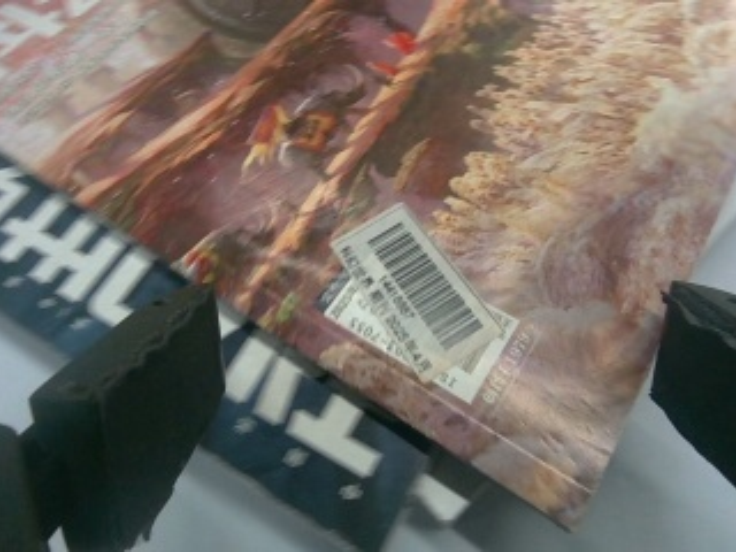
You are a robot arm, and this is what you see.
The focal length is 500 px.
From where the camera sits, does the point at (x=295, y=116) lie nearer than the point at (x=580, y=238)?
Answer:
no
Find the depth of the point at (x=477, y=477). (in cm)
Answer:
approximately 11.4 cm
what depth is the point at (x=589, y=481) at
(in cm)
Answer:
approximately 9.8 cm
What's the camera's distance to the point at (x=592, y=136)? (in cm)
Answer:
approximately 12.7 cm
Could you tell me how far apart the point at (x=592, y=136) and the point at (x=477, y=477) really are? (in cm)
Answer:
approximately 9.0 cm
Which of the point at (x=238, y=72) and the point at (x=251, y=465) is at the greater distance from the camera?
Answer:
the point at (x=238, y=72)
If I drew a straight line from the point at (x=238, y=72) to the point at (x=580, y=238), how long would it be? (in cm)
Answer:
approximately 11.4 cm
